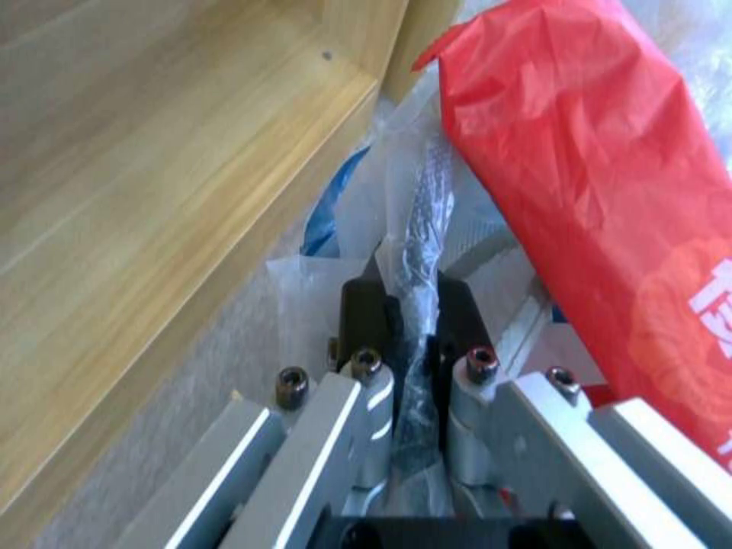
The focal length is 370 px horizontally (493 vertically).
the spot at pixel (40, 351) distance to camera ... 303 millimetres.
camera-to-spot at pixel (361, 457) distance ... 89 millimetres.
the spot at pixel (647, 329) distance from the spot at pixel (40, 351) ... 401 millimetres.
sensor-to-spot at pixel (569, 143) distance ... 97 millimetres.
camera-to-spot at pixel (261, 456) distance ... 79 millimetres.
